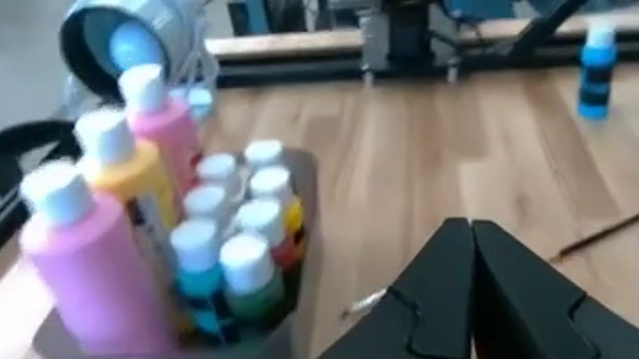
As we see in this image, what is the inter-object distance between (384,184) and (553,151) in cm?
17.2

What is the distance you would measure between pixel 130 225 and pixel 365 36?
552mm

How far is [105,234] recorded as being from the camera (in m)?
0.314

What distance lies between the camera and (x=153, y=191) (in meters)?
0.362

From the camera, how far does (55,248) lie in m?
0.305

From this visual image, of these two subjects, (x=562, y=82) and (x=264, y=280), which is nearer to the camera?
(x=264, y=280)

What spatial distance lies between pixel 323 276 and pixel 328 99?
0.307 meters

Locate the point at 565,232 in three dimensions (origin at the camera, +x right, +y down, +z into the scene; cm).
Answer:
(20.1, 4.4, 44.6)

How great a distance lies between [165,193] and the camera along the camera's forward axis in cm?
36.9

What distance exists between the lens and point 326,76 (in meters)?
0.754

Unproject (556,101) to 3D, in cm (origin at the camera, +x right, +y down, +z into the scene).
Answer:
(27.1, -8.9, 62.0)

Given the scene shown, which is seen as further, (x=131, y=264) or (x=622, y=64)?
(x=622, y=64)

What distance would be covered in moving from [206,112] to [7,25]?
412.6cm

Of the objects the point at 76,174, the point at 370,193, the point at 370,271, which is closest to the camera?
the point at 76,174

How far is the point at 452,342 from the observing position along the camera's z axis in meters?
0.062

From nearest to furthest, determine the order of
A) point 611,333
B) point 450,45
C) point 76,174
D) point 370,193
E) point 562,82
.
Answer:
point 611,333 → point 76,174 → point 370,193 → point 562,82 → point 450,45

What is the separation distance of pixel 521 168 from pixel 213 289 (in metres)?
0.314

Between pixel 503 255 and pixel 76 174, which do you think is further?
pixel 76 174

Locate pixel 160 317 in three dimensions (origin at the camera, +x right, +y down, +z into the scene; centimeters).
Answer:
(-9.1, 8.1, 36.0)

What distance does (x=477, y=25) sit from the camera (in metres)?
0.772

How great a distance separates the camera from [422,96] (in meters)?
0.682

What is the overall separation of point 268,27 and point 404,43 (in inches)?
47.92

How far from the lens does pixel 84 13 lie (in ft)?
2.006
